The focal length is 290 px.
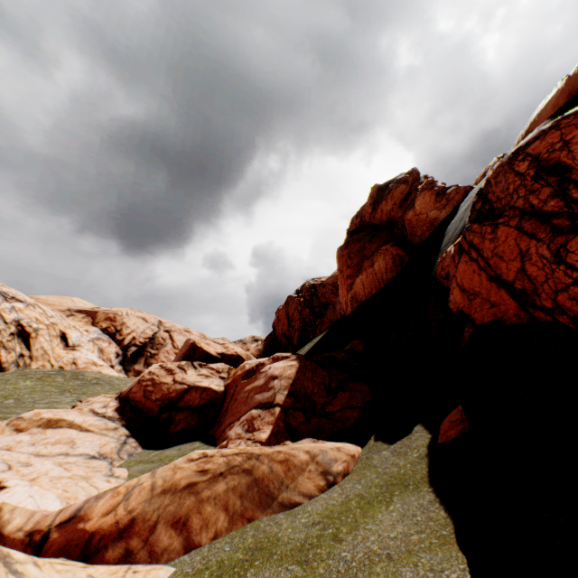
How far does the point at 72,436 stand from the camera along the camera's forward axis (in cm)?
1313

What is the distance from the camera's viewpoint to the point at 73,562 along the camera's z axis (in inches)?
215

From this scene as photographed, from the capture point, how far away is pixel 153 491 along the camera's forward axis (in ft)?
21.9

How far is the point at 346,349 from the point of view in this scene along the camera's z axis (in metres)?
17.3

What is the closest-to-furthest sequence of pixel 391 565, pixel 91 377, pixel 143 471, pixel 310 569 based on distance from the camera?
pixel 391 565 < pixel 310 569 < pixel 143 471 < pixel 91 377

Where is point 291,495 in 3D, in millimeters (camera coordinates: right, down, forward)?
(52, 4778, 6691)

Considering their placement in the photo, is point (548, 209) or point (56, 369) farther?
point (56, 369)

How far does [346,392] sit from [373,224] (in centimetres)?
1646

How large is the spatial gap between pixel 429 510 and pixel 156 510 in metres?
5.57

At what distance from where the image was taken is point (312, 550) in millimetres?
5000

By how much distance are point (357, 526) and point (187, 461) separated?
15.3 feet

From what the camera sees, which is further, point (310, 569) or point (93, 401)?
point (93, 401)

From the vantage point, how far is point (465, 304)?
8953 millimetres

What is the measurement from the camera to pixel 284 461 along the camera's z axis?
24.1ft

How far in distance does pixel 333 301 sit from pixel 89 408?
30888mm

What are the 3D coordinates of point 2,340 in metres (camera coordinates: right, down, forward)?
(-32.77, 5.83, 33.03)

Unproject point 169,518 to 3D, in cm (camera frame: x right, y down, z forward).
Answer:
(-256, 492, 618)

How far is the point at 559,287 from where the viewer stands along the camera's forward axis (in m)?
5.91

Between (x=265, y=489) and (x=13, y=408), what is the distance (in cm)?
2172

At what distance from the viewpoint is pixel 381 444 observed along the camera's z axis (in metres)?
8.08

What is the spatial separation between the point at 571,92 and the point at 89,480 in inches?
784

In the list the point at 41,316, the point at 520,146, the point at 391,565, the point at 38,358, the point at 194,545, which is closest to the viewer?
the point at 391,565

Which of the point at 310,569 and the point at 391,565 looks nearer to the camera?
the point at 391,565
